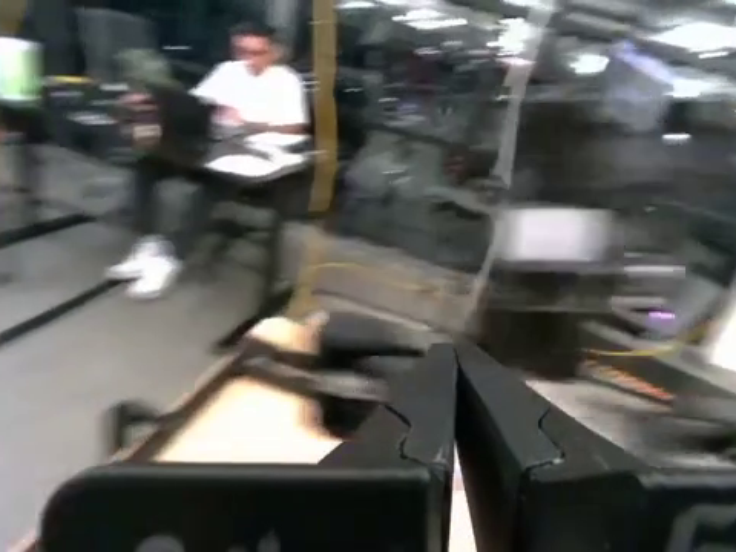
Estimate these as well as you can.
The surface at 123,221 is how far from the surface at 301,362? 2.93 m
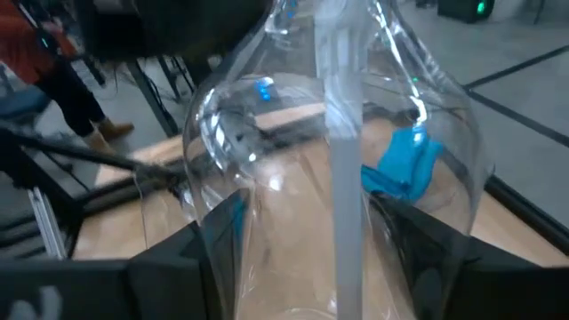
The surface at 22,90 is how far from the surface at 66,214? 3.17 m
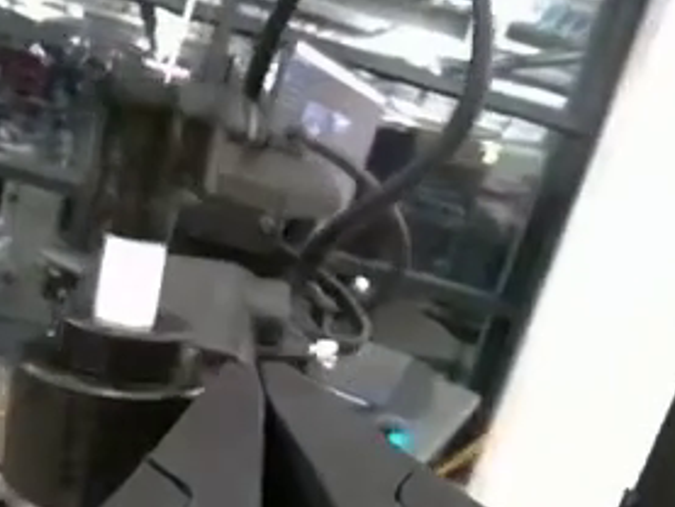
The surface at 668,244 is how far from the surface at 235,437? 3.29 m
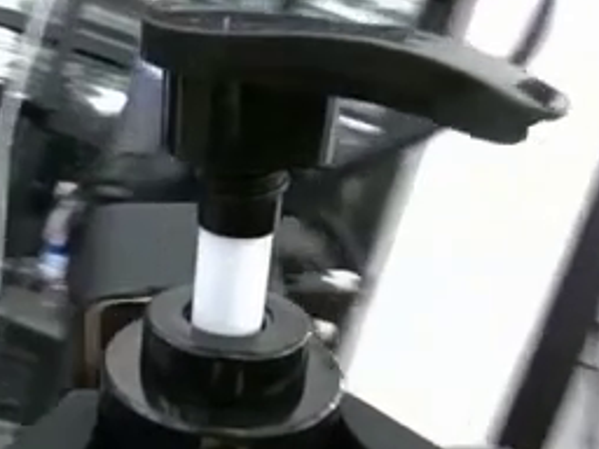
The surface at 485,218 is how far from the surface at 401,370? 0.72 m
